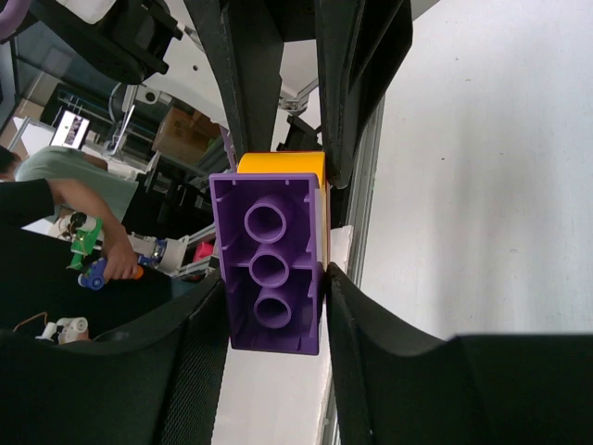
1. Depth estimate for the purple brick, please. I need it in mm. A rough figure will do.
124 mm from the camera.
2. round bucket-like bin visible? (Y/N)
N
